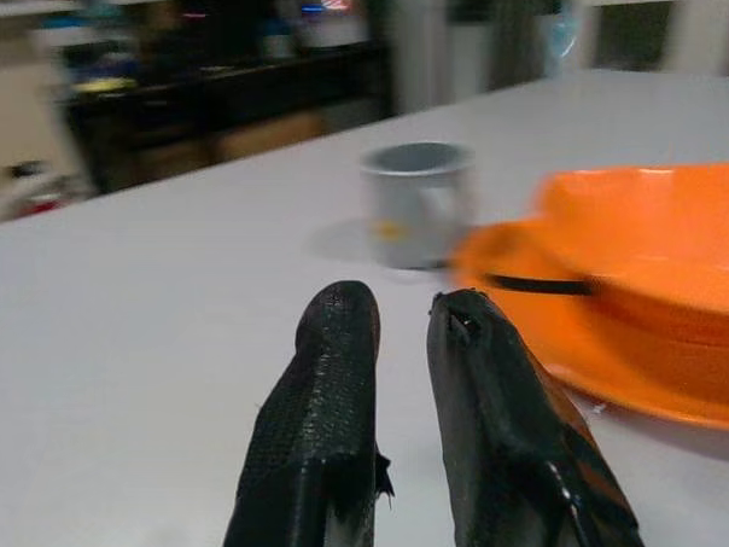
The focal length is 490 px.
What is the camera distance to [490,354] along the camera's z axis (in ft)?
0.235

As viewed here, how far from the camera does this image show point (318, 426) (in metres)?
0.061

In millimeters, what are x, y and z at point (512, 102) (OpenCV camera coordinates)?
(251, -291, 824)

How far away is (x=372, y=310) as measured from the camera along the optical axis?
0.287 ft

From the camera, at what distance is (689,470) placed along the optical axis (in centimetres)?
19.6

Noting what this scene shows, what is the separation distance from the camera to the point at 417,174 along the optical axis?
32.7cm

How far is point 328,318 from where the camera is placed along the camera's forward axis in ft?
0.263

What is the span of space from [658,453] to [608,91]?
797mm

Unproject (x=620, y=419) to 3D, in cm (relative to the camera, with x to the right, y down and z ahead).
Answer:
(11.4, 6.5, 21.6)

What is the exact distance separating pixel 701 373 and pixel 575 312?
0.209 ft

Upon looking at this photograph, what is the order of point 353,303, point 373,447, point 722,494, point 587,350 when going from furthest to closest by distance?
point 587,350 → point 722,494 → point 353,303 → point 373,447

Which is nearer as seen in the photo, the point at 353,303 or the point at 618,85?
the point at 353,303

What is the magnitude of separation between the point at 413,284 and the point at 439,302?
232 mm

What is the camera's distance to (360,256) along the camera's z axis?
0.366 m

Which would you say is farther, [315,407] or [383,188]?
[383,188]

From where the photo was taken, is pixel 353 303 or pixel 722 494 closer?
pixel 353 303

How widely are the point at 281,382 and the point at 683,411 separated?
20.4 cm

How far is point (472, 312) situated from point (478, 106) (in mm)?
814

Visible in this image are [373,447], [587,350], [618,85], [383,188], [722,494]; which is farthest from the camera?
[618,85]

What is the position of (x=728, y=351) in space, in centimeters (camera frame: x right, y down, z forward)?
(17.1, 3.7, 22.9)

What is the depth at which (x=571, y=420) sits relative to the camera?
0.210 ft

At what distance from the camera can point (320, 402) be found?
0.208ft

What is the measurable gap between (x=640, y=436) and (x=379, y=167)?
9.79 inches
